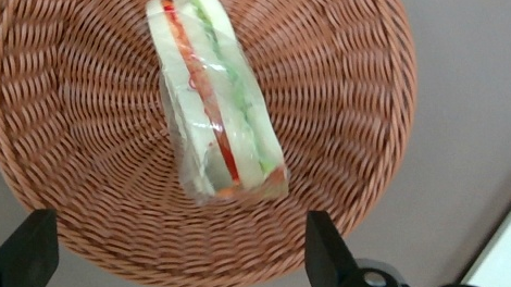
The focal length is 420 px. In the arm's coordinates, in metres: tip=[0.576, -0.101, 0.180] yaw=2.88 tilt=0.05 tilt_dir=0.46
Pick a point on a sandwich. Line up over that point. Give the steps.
Sandwich: at (213, 98)
Spot straight below the gripper: (196, 159)
Gap right in the image ≈ 0.009 m
Gap up in the image ≈ 0.027 m
Image right, in the arm's axes = (cos(yaw), sin(yaw)) = (cos(2.88), sin(2.88)) = (-0.966, 0.259)
Image up, in the arm's axes = (-sin(yaw), cos(yaw)) = (-0.259, -0.966)
Move = gap right × image right + gap up × image up = 0.009 × (-0.966, 0.259) + 0.027 × (-0.259, -0.966) = (-0.016, -0.024) m
Target = tip + move = (0.576, -0.101) + (-0.016, -0.024) = (0.560, -0.125) m
Distance to move = √((-0.016)² + (-0.024)²) = 0.029 m
Lined up before moving (within 0.02 m)? 0.029 ≥ 0.02, so no
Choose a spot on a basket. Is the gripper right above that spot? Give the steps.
Basket: at (61, 33)
Spot straight below the gripper: (196, 159)
Gap right in the image ≈ -0.108 m
Gap up in the image ≈ 0.058 m
Image right, in the arm's axes = (cos(yaw), sin(yaw)) = (cos(2.88), sin(2.88)) = (-0.966, 0.259)
Image up, in the arm's axes = (-sin(yaw), cos(yaw)) = (-0.259, -0.966)
Move = gap right × image right + gap up × image up = -0.108 × (-0.966, 0.259) + 0.058 × (-0.259, -0.966) = (0.089, -0.084) m
Target = tip + move = (0.576, -0.101) + (0.089, -0.084) = (0.665, -0.185) m
Distance to move = √(0.089² + (-0.084)²) = 0.122 m
Lined up (within 0.02 m)? 0.122 ≥ 0.02, so no
